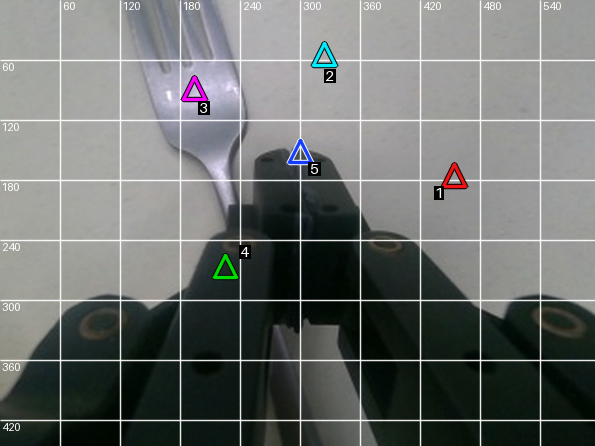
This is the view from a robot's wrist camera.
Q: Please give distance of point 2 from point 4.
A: approximately 7 centimeters
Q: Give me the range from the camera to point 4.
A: approximately 7 centimeters
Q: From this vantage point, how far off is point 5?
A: approximately 11 centimeters
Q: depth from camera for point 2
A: approximately 11 centimeters
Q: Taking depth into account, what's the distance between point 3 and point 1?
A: approximately 8 centimeters
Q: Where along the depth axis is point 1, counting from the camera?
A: approximately 12 centimeters
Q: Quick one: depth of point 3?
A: approximately 11 centimeters
